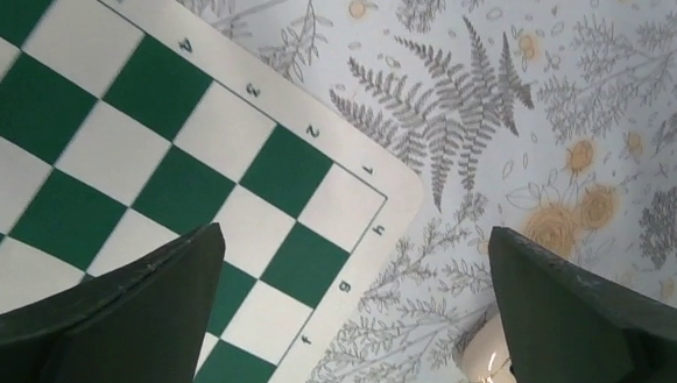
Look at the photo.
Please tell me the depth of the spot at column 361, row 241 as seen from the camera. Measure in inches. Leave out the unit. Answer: 11.1
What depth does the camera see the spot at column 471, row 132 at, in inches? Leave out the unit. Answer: 11.4
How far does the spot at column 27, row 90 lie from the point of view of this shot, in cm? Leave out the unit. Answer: 22.4
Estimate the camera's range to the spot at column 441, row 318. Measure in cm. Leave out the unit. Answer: 30.8
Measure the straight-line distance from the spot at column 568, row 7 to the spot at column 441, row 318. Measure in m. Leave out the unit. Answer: 0.205
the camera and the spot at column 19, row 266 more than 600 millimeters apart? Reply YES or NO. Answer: NO
